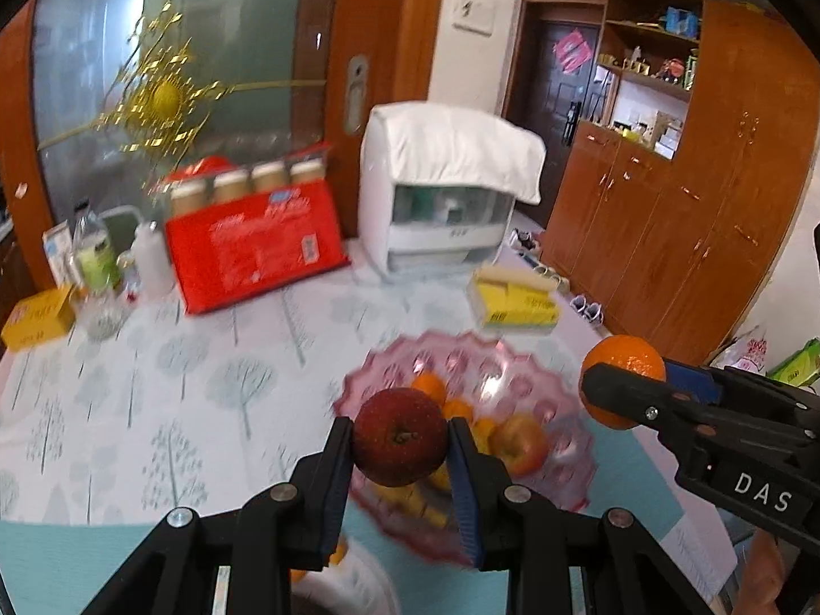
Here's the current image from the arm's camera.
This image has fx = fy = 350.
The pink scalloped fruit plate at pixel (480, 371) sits 0.424 m from the camera.
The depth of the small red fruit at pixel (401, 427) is 0.104 m.
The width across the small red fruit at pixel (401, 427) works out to 0.030 m.
